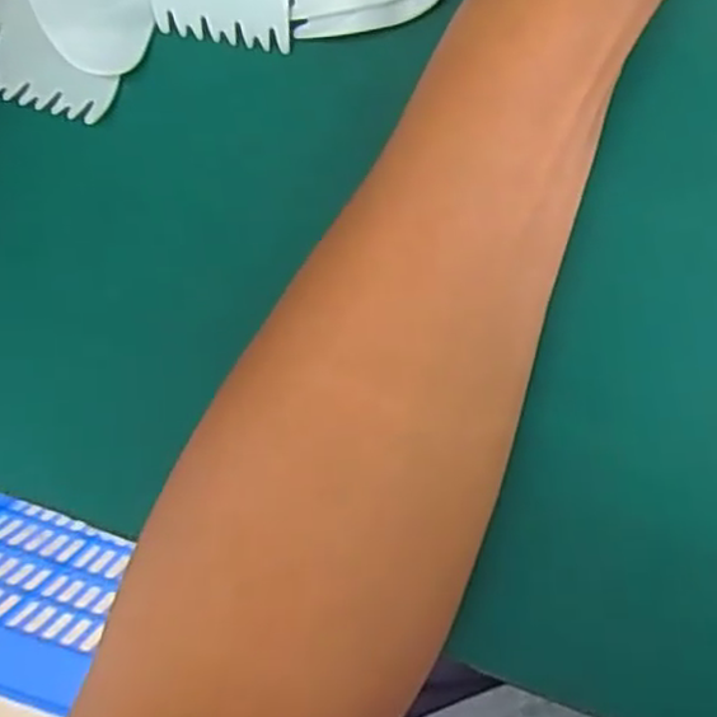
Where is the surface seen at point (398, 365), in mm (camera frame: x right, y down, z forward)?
(10, 1, 195)

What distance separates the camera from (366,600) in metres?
0.21

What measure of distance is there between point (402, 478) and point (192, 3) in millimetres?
145

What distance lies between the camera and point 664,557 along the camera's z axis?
264mm

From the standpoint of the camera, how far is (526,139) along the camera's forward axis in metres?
0.19

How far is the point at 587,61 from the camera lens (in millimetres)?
183

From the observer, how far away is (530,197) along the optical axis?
196 mm

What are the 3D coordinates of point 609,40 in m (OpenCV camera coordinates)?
(0.058, -0.073, 0.182)

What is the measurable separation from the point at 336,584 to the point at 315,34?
0.14 m

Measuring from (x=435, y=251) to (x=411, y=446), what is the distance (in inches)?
1.81

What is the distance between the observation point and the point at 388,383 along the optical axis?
0.20 meters

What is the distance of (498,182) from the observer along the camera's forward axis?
0.626 feet

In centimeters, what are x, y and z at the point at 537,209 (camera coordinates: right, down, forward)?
(4.4, -3.6, 19.9)

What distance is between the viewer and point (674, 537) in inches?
10.32

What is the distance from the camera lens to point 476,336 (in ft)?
0.66
